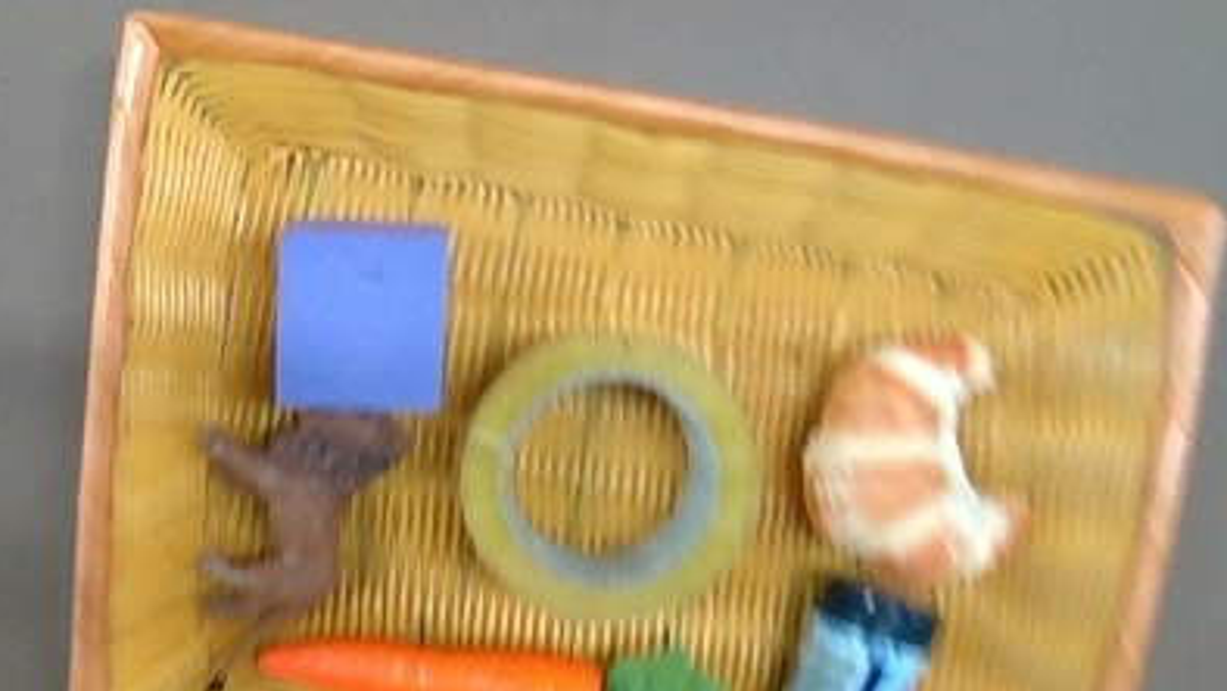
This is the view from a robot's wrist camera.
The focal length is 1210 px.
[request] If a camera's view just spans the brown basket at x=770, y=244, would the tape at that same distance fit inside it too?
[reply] yes
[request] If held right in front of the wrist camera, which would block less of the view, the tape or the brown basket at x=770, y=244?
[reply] the tape
